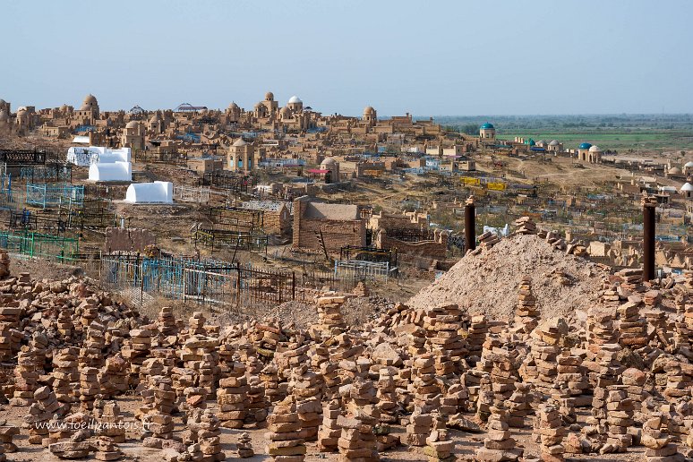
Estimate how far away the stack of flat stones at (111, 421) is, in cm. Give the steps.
Edge pixels: (113, 401), (115, 442)
True size ≈ 37.3 cm
Size in pixels = √((115 - 113)² + (442 - 401)²) = 41 px
Focal length ≈ 1000 px
Distance from the camera = focal length · true size / size in pixels = 1000 · 37.3 / 41 = 909.8 cm
